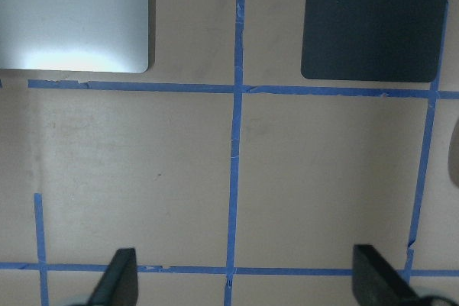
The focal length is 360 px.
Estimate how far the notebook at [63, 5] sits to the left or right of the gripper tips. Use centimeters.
18.5 centimeters left.
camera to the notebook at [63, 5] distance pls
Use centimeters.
About 39.9 centimeters.
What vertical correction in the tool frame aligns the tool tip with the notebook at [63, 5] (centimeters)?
16.6 centimeters up.
